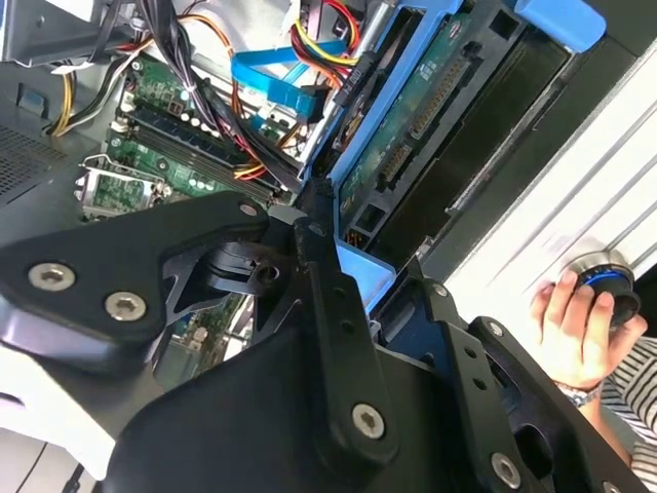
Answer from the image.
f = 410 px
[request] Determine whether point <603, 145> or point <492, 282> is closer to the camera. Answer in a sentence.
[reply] I'd say point <603, 145>.
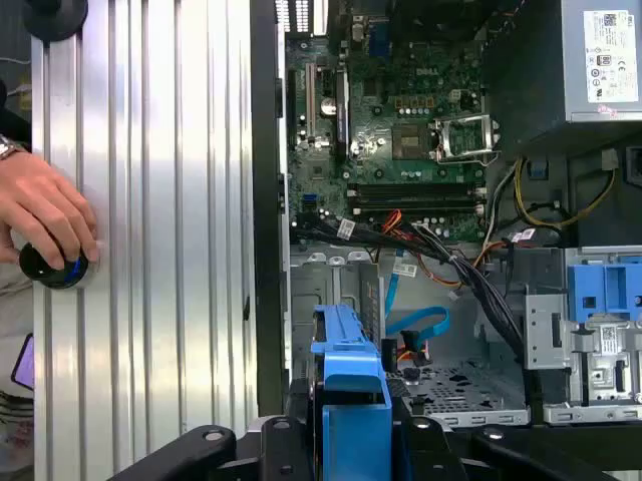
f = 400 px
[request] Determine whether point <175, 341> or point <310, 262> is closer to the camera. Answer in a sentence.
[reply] I'd say point <310, 262>.
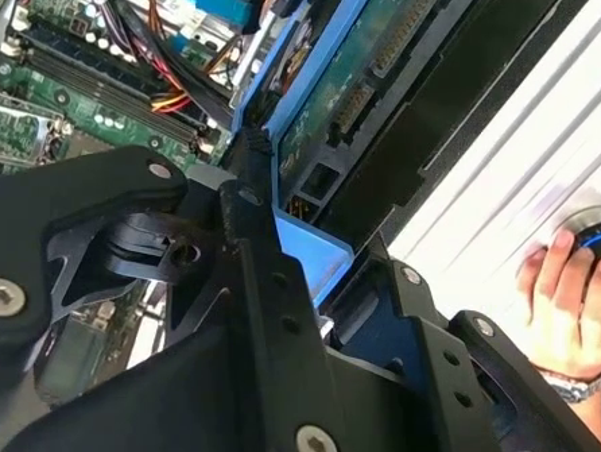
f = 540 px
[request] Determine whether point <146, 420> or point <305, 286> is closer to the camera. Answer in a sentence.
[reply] I'd say point <146, 420>.
